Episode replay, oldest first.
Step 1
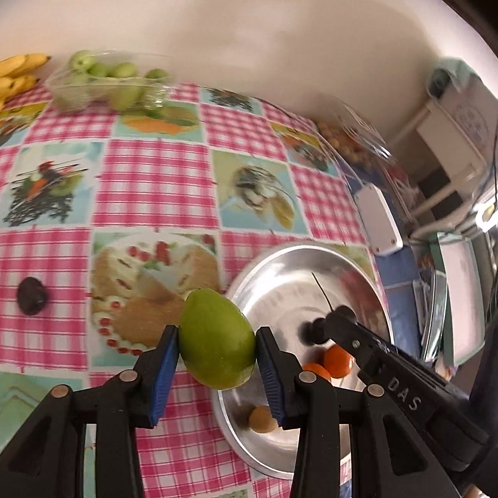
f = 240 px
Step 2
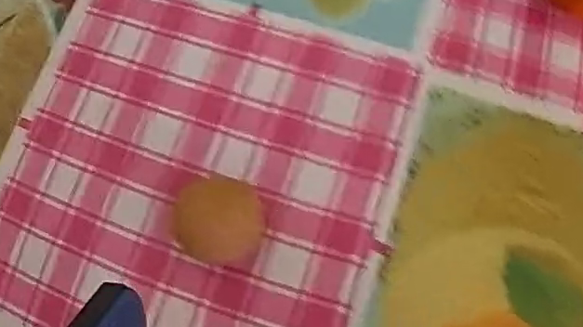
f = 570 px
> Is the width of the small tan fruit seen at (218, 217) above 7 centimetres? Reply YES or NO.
NO.
